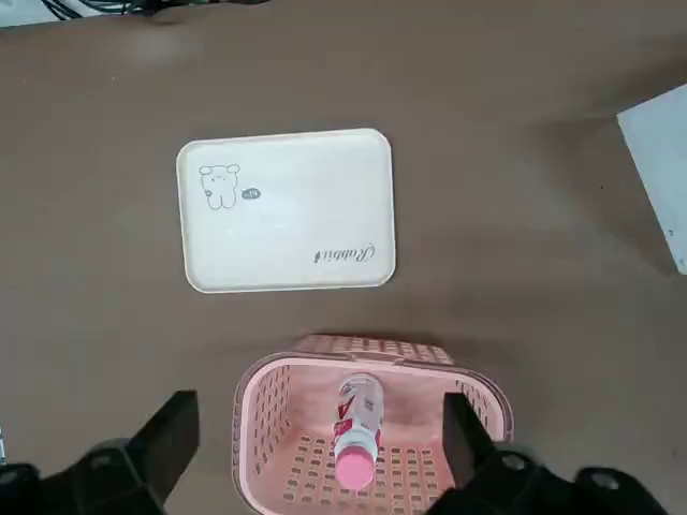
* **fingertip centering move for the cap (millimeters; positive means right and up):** [+14, -189]
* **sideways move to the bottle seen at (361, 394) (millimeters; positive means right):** +22
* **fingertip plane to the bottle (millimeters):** 361
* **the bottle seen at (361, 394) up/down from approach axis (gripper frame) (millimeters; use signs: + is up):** -164
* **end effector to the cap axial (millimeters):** 240
